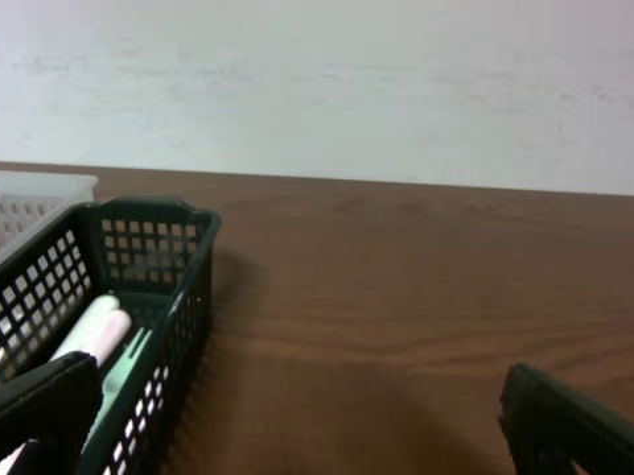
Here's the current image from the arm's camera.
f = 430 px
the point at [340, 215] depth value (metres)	0.53
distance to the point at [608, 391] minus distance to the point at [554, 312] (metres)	-0.07
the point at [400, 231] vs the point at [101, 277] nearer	point at [101, 277]
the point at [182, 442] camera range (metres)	0.26
